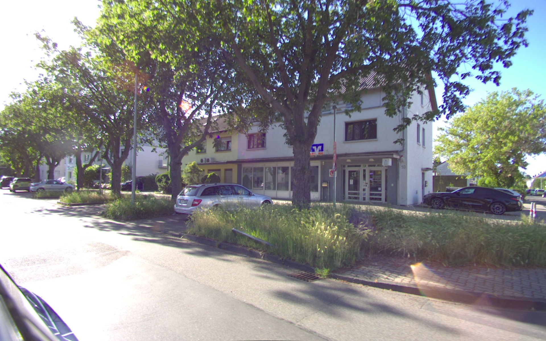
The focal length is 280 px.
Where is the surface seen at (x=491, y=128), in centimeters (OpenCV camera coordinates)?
(2277, -408, 2904)

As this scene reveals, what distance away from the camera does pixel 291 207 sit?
8464 mm

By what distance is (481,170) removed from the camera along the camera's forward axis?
30.1 meters

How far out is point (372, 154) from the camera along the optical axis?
59.4 ft

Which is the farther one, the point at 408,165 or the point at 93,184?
the point at 93,184

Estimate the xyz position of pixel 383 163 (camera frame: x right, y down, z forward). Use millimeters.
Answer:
(7132, -361, 17654)

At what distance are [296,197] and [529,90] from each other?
36.3m

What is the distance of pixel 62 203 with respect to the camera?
16962mm

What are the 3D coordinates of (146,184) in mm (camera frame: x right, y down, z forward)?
(-15405, 1859, 35759)

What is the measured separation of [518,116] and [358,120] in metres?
21.4

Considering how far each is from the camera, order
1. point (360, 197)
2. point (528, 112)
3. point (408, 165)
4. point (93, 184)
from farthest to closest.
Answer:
point (93, 184), point (528, 112), point (360, 197), point (408, 165)

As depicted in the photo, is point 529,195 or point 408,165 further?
point 529,195

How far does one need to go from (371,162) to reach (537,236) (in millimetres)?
12768

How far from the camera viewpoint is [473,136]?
104 feet

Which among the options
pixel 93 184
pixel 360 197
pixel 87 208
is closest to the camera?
pixel 87 208

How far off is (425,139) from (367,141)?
621 cm

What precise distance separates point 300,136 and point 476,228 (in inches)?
193

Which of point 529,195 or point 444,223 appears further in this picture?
point 529,195

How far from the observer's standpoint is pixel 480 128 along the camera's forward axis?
101 ft

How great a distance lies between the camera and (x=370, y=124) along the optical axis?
2092cm

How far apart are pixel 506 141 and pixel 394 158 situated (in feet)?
68.6

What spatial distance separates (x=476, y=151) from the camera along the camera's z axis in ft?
112

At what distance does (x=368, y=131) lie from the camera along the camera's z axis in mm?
20921
